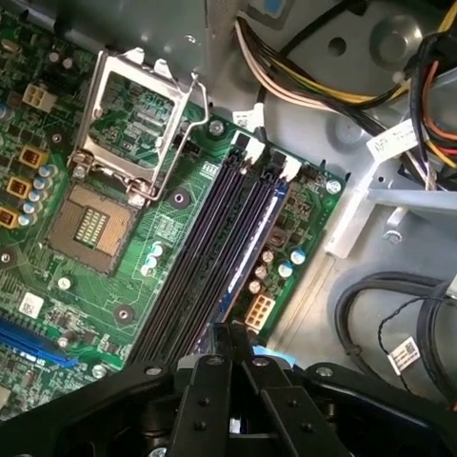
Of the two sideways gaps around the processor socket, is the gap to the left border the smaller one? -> yes
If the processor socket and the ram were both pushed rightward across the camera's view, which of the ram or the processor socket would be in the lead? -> the ram
